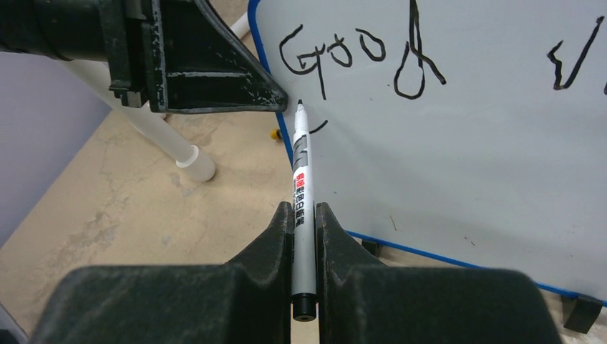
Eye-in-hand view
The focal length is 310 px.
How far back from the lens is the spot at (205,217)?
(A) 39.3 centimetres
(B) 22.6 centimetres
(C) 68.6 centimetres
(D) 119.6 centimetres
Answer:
(A)
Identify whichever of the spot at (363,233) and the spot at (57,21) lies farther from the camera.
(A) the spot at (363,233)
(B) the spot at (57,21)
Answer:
(A)
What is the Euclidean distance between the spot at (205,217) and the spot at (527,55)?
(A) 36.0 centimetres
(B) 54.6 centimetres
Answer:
(A)
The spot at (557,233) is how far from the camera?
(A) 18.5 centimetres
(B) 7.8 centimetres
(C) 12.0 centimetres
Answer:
(A)
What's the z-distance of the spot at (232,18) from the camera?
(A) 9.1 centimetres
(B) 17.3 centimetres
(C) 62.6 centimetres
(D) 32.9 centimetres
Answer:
(C)
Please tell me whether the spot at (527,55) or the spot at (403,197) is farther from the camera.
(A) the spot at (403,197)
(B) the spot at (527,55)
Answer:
(A)
